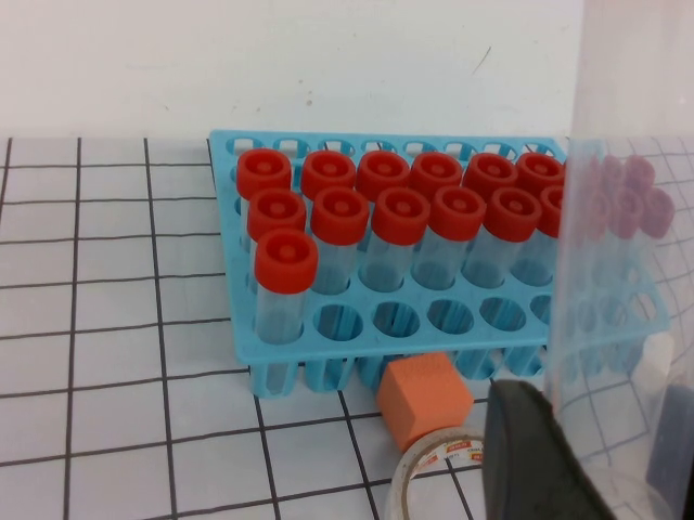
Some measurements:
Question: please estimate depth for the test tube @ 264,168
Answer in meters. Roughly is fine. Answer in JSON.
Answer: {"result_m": 0.34}

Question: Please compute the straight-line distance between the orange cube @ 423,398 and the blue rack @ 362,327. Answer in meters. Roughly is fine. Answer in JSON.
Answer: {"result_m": 0.05}

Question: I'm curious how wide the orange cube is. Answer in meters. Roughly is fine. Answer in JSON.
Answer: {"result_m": 0.05}

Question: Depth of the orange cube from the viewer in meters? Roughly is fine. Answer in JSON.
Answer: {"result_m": 0.34}

